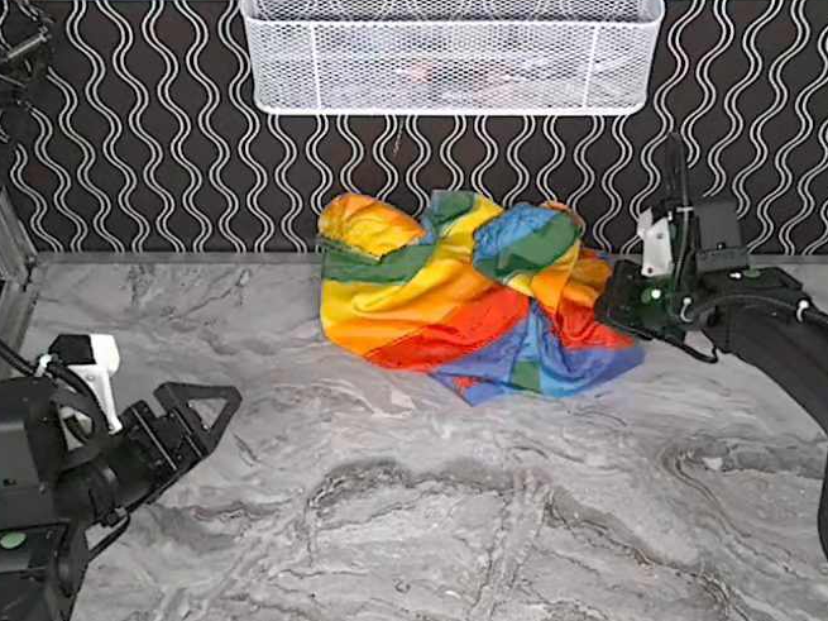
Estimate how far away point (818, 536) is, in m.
0.665
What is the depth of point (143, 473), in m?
0.726
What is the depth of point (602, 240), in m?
1.250
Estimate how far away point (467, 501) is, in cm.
100.5
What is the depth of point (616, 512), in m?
0.995
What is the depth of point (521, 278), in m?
1.098
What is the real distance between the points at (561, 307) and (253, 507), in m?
0.399
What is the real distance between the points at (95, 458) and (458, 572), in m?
0.400
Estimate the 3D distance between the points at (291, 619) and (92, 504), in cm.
29.4
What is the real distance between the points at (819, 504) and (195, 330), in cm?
75.6
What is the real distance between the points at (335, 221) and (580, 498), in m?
0.446
